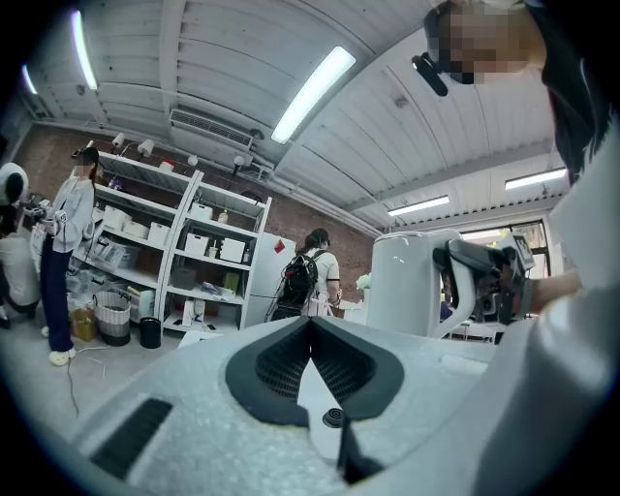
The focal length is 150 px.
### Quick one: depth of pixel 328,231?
346.6 cm.

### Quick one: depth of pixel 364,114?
137.1 cm.

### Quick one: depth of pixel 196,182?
145.0 cm.

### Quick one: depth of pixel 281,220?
279.0 cm.

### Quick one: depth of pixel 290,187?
254.8 cm.

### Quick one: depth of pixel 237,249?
168.8 cm.

